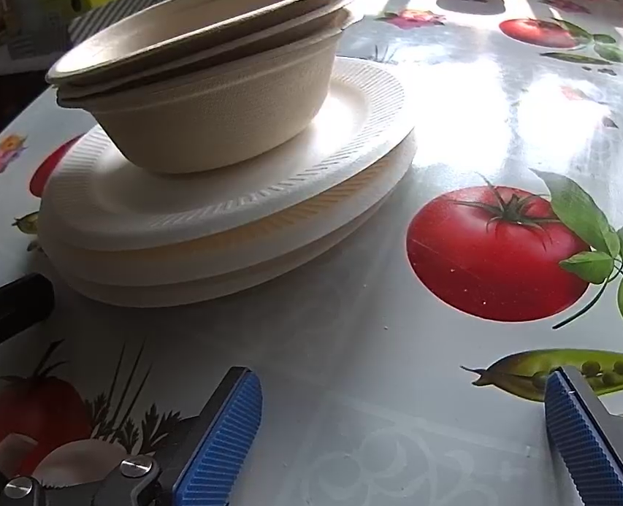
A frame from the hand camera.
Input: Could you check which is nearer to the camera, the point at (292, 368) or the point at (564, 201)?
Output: The point at (292, 368).
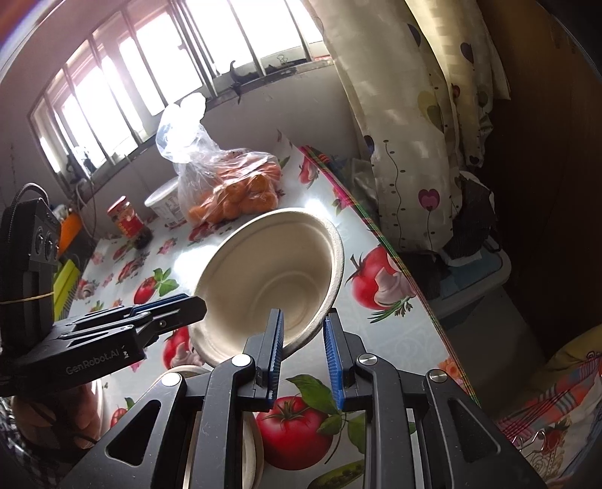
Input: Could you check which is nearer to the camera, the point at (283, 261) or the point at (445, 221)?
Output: The point at (283, 261).
